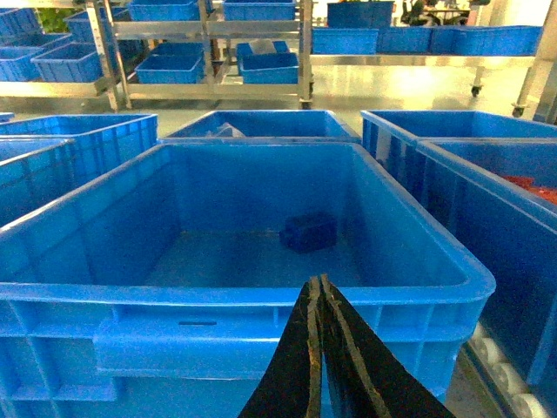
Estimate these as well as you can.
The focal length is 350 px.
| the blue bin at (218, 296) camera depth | 17.0 centimeters |
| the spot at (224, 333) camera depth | 17.2 centimeters |
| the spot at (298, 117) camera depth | 96.7 centimeters |
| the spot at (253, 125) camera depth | 98.9 centimeters |
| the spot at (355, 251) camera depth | 49.3 centimeters |
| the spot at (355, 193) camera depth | 49.2 centimeters |
